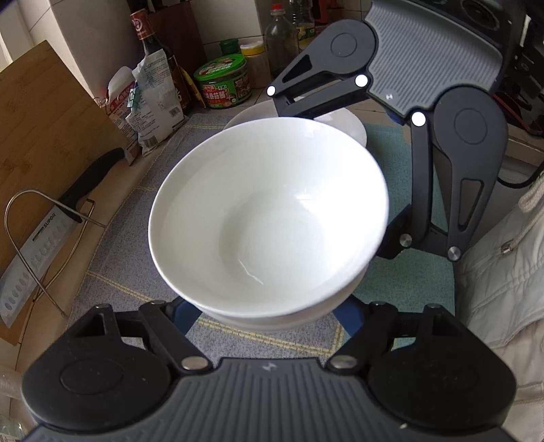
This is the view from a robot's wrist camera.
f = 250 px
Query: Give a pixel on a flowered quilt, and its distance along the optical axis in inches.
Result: not visible
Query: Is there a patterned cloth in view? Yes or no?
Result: yes
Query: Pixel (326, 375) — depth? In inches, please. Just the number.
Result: 2
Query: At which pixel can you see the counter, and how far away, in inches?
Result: (135, 177), 14 inches
